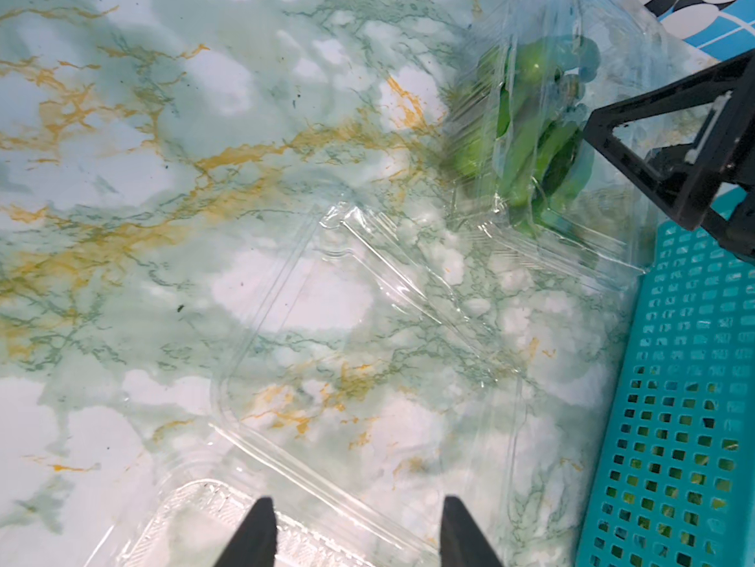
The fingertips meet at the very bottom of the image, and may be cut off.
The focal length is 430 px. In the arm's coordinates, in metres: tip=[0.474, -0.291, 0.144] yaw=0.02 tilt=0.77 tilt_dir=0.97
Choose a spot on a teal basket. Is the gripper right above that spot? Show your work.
Teal basket: pixel (750, 555)
Where the gripper would land: (218, 424)
Offset right in the picture ≈ 0.231 m
Offset up in the picture ≈ -0.064 m
Picture right, in the arm's axes = (cos(yaw), sin(yaw)) = (cos(0.02), sin(0.02)) = (1.000, 0.020)
Picture up, in the arm's axes = (-sin(yaw), cos(yaw)) = (-0.020, 1.000)
Move = offset right × picture right + offset up × picture up = 0.231 × (1.000, 0.020) + (-0.064) × (-0.020, 1.000) = (0.232, -0.059) m
Goal = tip + move = (0.474, -0.291) + (0.232, -0.059) = (0.706, -0.350) m
Length of the move = √(0.232² + (-0.059)²) = 0.239 m
Lined up (within 0.02 m)? 0.239 ≥ 0.02, so no
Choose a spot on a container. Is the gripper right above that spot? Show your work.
Container: pixel (590, 207)
Where the gripper would land: (218, 424)
Offset right in the picture ≈ 0.275 m
Offset up in the picture ≈ 0.129 m
Picture right, in the arm's axes = (cos(yaw), sin(yaw)) = (cos(0.02), sin(0.02)) = (1.000, 0.020)
Picture up, in the arm's axes = (-sin(yaw), cos(yaw)) = (-0.020, 1.000)
Move = offset right × picture right + offset up × picture up = 0.275 × (1.000, 0.020) + 0.129 × (-0.020, 1.000) = (0.272, 0.135) m
Goal = tip + move = (0.474, -0.291) + (0.272, 0.135) = (0.746, -0.156) m
Length of the move = √(0.272² + 0.135²) = 0.304 m
Lined up (within 0.02 m)? 0.304 ≥ 0.02, so no
